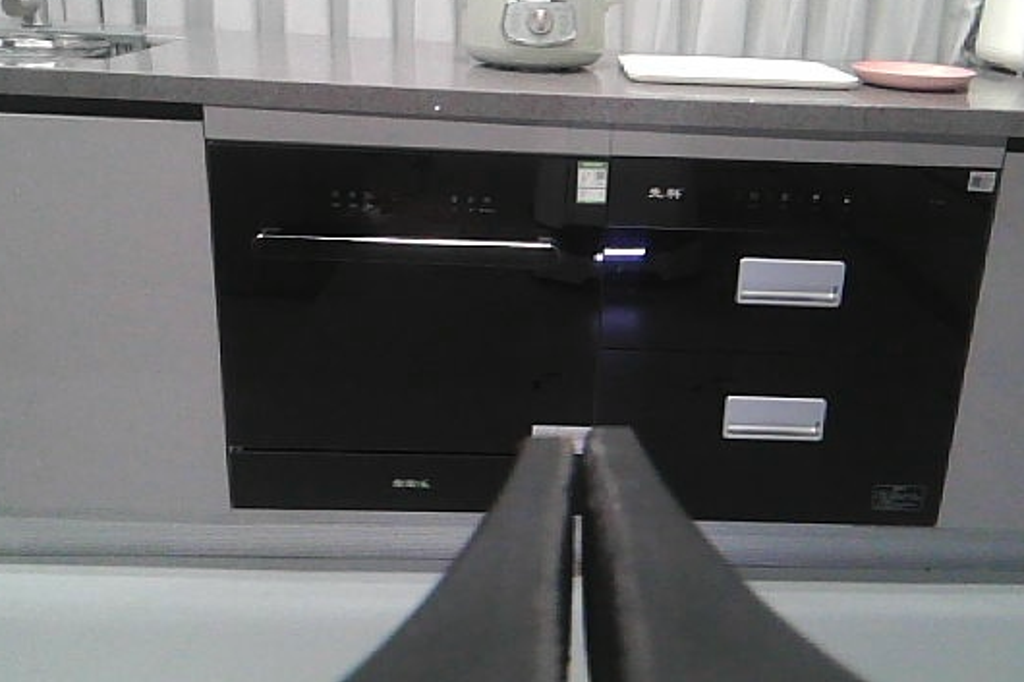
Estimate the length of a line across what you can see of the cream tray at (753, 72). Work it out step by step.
True span ≈ 40.0 cm
Edges: (620, 68), (856, 76)
Apparent span = √((856 − 620)² + (76 − 68)²) = 236 px
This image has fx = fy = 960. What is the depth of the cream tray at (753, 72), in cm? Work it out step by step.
Depth = focal length × true span / apparent span = 960 × 40.0 / 236 = 162.7 cm
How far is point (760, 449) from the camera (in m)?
1.596
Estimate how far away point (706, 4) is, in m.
1.964
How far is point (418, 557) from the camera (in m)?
1.646
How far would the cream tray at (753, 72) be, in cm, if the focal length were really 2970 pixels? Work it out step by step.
Depth = focal length × true span / apparent span = 2970 × 40.0 / 236 = 503.4 cm
